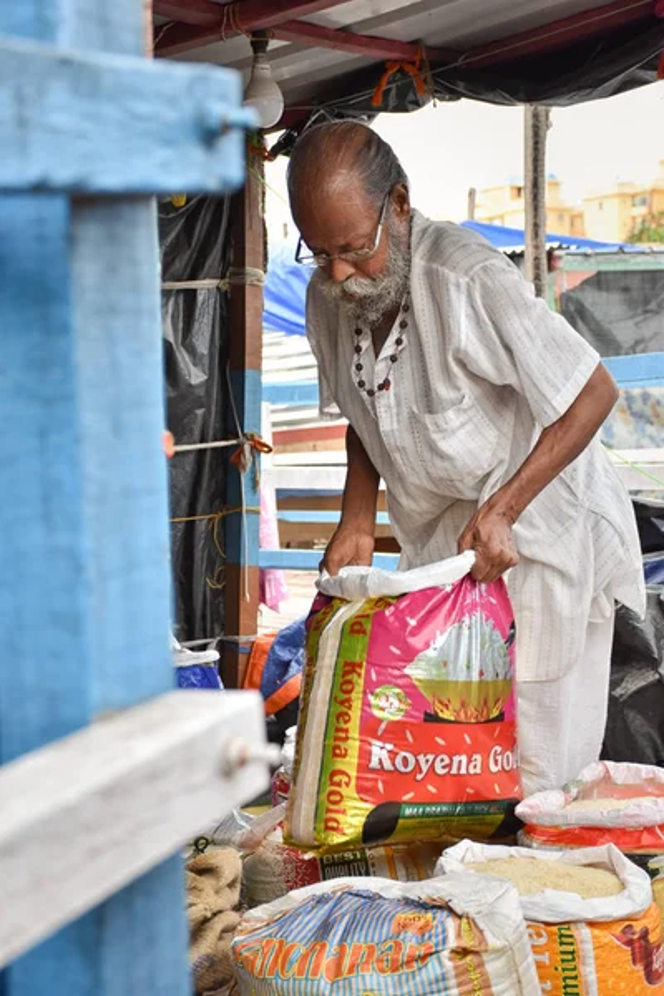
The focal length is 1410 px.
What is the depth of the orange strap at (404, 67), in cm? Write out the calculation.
Edge pixels: (420, 49), (420, 103)
Actual size ~ 18.5 cm
Apparent size = 103 - 49 = 54 px
Depth = focal length * actual size / apparent size = 1410 * 18.5 / 54 = 483.1 cm
